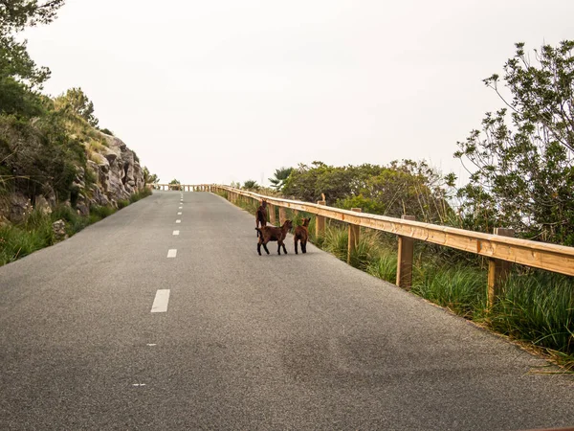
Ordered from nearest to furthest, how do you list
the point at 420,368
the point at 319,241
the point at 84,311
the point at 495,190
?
the point at 420,368, the point at 84,311, the point at 495,190, the point at 319,241

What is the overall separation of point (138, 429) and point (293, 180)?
30.9 m

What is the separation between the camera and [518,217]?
10.5 meters

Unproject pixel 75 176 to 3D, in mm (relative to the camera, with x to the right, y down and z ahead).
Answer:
(-8128, -1486, 22844)

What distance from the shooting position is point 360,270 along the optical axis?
36.1 feet

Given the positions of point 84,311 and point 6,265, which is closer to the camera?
point 84,311

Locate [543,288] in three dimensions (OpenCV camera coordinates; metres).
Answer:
(2.95, 0.84, 6.83)

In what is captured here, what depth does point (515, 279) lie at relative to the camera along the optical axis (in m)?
7.39

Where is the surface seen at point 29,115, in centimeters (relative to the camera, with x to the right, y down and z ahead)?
(-1237, -479, 2856)

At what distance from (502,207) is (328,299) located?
4.52 meters

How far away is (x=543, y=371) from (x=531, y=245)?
1.42 metres

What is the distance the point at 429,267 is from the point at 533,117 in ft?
11.6

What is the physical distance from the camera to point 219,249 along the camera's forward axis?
14.0 m

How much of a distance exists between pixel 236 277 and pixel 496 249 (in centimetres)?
460

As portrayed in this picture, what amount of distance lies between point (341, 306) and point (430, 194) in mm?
6821

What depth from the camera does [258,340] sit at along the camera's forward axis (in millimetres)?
5957

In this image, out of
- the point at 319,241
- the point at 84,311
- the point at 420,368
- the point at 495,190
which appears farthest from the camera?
the point at 319,241

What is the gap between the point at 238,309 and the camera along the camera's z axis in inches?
291

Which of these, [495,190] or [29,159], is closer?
[495,190]

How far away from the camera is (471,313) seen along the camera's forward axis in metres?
7.40

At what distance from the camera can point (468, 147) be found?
38.7 ft

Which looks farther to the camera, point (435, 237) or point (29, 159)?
point (29, 159)

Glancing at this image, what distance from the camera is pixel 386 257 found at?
11.2m
